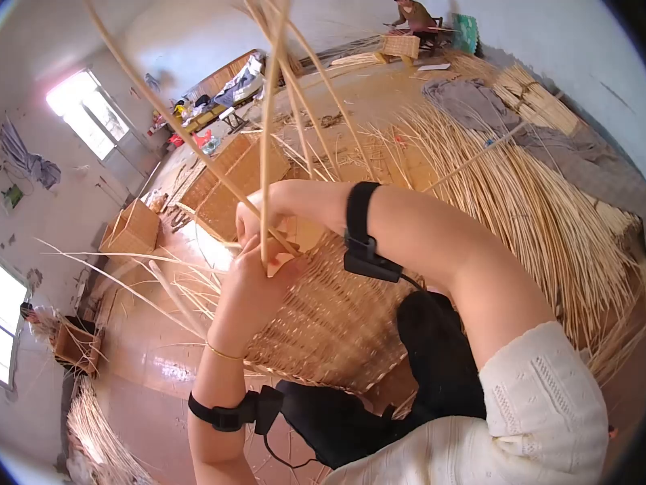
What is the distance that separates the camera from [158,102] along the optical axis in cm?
431.8

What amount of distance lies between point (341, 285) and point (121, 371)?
236.3cm

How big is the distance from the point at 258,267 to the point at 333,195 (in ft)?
0.35

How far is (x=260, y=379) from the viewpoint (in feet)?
3.34

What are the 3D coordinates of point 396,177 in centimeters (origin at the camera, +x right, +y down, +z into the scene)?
(44.1, -38.4, 140.3)

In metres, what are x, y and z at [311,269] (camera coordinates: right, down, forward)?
(-0.015, 0.036, 0.325)

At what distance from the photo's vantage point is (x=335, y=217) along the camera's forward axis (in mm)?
236

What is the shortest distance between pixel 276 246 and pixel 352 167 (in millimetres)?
1367

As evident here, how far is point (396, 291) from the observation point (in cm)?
51.3

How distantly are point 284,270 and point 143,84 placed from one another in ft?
21.75

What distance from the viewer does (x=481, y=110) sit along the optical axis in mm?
1389

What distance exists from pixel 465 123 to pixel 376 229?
71.39 inches

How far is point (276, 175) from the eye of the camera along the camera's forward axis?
1.82 meters

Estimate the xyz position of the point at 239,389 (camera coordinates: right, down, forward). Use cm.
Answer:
(-9.3, 17.0, 23.6)

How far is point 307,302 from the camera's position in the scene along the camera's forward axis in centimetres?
34.6

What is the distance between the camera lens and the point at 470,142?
1.32 metres

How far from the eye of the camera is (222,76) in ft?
14.79
